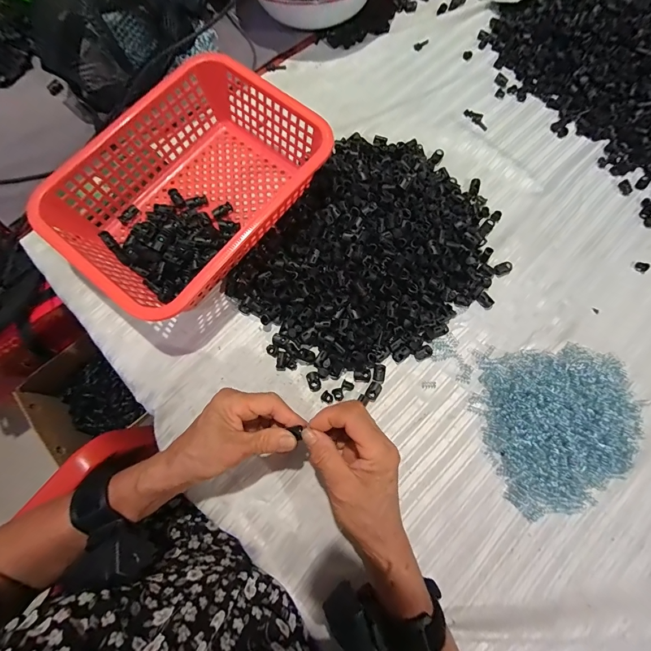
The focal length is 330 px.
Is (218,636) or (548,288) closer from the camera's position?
(218,636)

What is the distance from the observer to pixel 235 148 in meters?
0.470

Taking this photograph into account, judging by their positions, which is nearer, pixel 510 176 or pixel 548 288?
pixel 548 288

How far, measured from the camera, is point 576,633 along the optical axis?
0.324 meters

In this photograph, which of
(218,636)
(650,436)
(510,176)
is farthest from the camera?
(510,176)

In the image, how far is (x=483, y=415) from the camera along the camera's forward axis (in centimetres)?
38.4

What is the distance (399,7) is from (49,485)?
33.75 inches

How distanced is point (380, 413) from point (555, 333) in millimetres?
241

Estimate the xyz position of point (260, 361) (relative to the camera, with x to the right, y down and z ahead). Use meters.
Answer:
(-0.078, 0.043, 0.397)

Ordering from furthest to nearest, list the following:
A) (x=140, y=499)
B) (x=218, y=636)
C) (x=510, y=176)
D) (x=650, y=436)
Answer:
(x=510, y=176), (x=650, y=436), (x=140, y=499), (x=218, y=636)

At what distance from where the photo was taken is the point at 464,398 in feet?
1.276

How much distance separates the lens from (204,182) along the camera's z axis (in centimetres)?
45.7

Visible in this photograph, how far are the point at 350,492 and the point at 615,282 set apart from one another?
1.445 ft

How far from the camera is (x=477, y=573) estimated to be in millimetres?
345

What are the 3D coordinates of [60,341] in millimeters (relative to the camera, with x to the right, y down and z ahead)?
(-550, 33, 694)

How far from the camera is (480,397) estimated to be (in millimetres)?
389

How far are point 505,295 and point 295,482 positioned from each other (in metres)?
0.340

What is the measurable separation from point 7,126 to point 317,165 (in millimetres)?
461

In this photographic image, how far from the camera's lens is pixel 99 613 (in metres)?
0.226

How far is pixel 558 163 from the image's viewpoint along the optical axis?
485mm

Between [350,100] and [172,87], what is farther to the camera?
[350,100]

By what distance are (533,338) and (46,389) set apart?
94.3 centimetres

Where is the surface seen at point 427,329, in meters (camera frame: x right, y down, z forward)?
(0.122, 0.004, 0.399)
